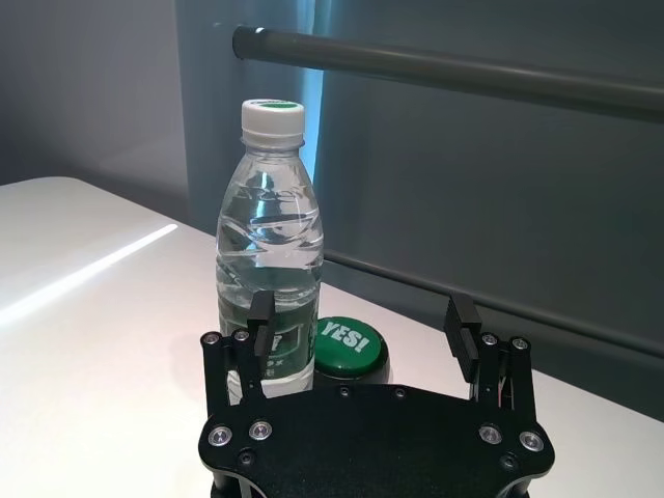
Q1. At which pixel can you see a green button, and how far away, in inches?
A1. (352, 346), 13 inches

